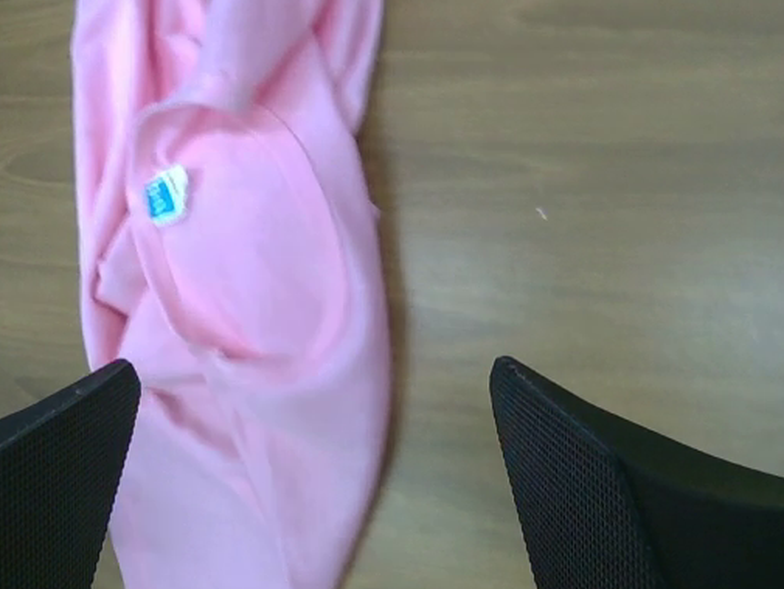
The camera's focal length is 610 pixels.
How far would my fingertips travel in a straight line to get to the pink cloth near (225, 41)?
Approximately 185 millimeters.

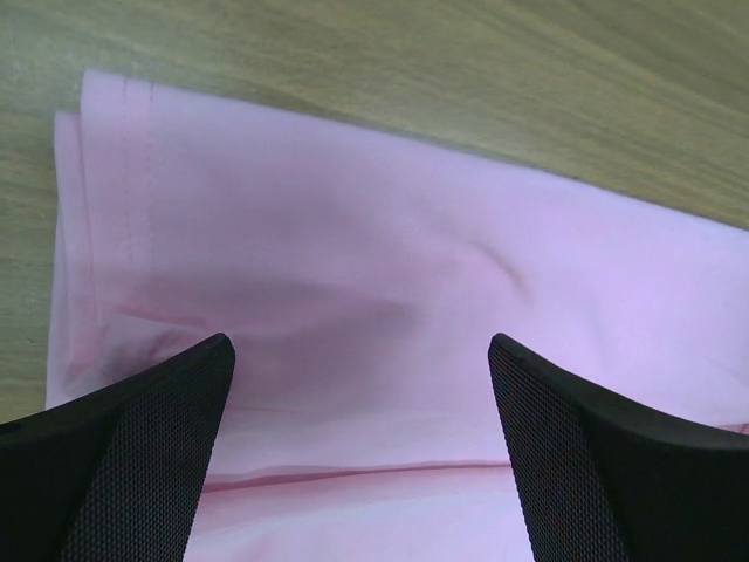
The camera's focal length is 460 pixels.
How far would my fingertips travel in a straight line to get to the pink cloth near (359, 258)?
Approximately 39 millimeters.

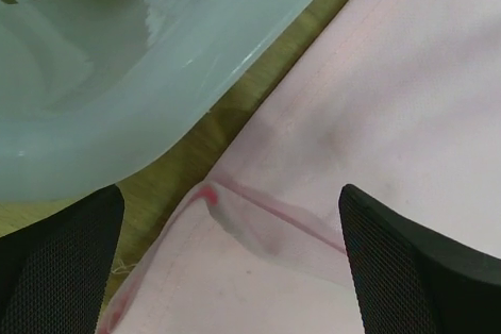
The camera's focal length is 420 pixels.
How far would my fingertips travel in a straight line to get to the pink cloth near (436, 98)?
Approximately 111 millimeters.

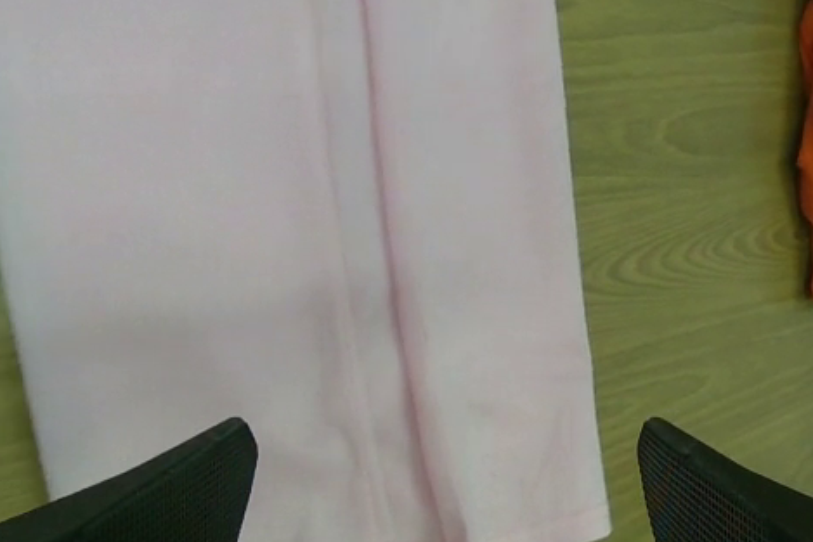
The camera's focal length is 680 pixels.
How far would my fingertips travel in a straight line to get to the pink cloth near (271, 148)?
Approximately 161 millimeters.

